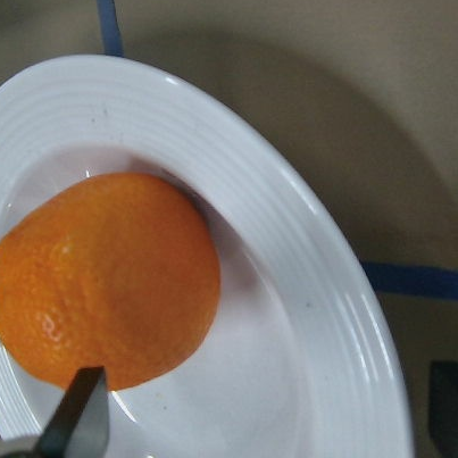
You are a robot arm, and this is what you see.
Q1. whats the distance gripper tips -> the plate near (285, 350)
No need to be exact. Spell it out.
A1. Two centimetres.

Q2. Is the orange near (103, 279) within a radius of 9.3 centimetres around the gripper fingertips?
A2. Yes.

